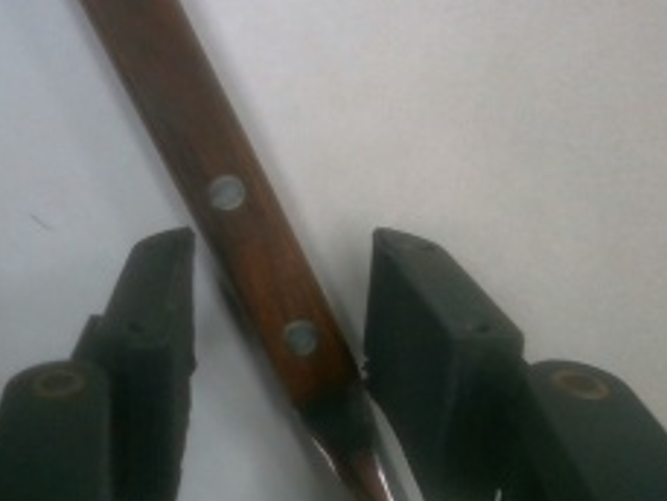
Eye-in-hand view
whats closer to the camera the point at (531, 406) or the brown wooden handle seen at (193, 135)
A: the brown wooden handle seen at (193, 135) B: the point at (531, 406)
B
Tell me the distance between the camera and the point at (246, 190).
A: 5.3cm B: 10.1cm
B
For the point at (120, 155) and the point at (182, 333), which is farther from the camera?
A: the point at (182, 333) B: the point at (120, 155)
B
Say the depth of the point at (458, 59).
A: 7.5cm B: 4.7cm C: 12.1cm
C
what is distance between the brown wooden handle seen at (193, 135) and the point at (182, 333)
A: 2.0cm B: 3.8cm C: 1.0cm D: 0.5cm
B
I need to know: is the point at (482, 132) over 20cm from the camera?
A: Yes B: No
B
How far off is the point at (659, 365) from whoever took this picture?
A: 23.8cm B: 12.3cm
B
